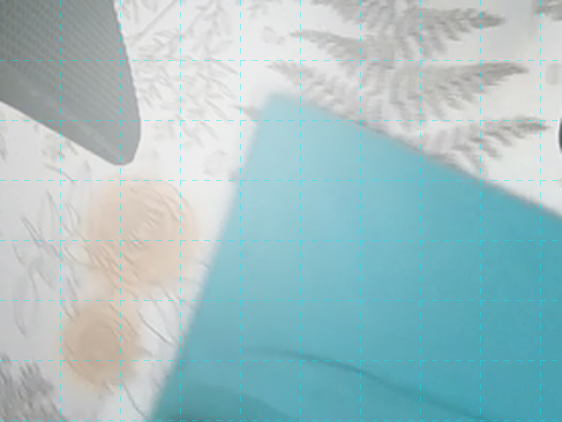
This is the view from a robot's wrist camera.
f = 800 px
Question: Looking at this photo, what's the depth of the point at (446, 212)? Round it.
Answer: 26 cm

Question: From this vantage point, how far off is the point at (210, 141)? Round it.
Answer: 27 cm

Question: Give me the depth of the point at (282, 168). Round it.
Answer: 27 cm

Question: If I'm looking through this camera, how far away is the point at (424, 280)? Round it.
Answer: 26 cm

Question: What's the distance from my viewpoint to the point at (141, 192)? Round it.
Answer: 28 cm

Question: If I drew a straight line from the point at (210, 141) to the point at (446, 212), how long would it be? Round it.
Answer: 8 cm

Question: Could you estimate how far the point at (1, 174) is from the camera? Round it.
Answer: 29 cm

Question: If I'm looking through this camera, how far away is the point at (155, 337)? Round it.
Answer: 28 cm

